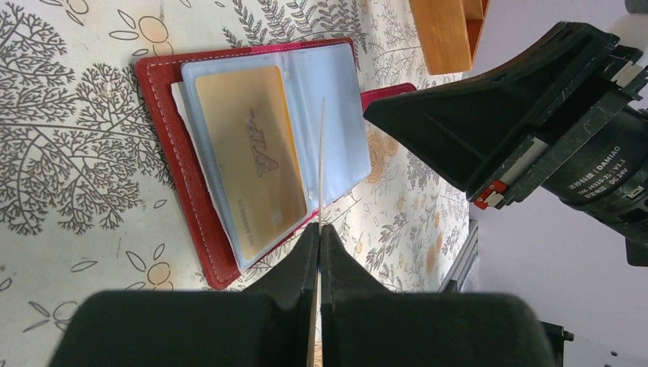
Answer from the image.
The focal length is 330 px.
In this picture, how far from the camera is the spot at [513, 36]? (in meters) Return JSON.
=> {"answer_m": 0.560}
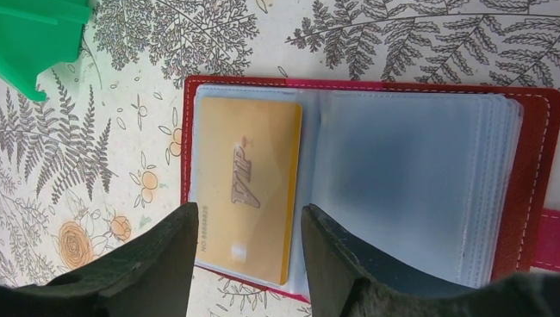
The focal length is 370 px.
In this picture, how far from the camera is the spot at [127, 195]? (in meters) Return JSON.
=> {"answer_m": 0.231}
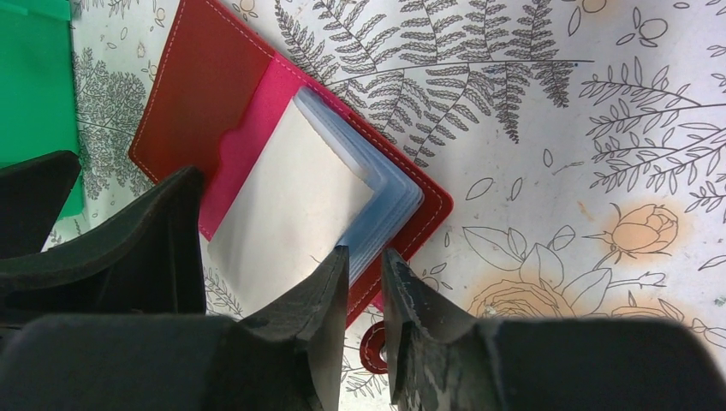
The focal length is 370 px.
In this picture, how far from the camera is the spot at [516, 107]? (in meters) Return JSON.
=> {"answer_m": 0.134}
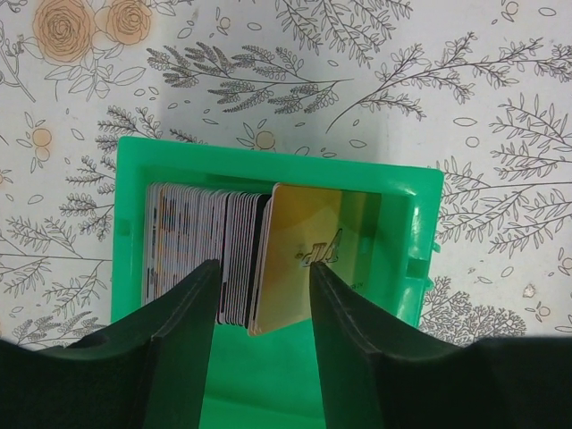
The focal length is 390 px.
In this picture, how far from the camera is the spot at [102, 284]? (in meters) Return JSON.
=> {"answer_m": 0.238}
